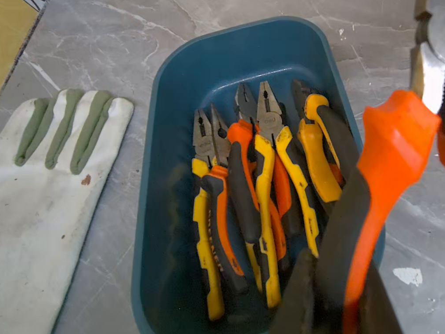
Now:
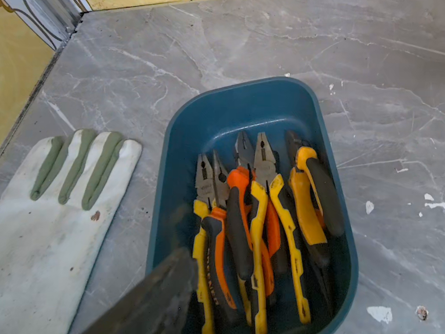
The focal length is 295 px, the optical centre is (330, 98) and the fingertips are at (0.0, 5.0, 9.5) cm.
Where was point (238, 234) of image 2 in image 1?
[243, 194]
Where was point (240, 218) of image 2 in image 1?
[244, 176]
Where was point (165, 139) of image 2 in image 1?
[153, 92]
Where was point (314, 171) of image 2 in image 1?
[327, 119]
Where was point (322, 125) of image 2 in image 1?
[334, 69]
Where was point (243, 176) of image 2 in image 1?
[246, 130]
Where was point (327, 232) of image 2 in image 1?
[344, 188]
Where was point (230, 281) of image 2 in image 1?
[235, 245]
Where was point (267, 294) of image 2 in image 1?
[279, 258]
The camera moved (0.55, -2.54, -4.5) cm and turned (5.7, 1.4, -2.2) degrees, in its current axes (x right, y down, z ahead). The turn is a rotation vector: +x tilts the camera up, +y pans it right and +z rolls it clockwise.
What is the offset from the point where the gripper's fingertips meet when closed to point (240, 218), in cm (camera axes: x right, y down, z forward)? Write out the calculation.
Same point in image 1: (244, 176)
Lens distortion: small, but non-square pixels can throw off triangulation
Estimated depth ≈ 27.0 cm
Right of the camera ≈ -8.2 cm
Down from the camera ≈ 10.3 cm
From the fingertips = (right, down, depth) - fingertips = (-8.2, 10.3, 27.0) - (0.0, 5.0, 9.5) = (-8.2, 5.3, 17.5) cm
Between the fingers? no
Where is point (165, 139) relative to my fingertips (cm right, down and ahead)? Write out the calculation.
Same point in image 1: (153, 92)
Lens distortion: small, but non-square pixels can throw off triangulation
Estimated depth ≈ 30.2 cm
Right of the camera ≈ -16.9 cm
Down from the camera ≈ 3.9 cm
From the fingertips = (right, down, depth) - fingertips = (-16.9, 3.9, 30.2) - (0.0, 5.0, 9.5) = (-16.9, -1.1, 20.7) cm
Between the fingers? no
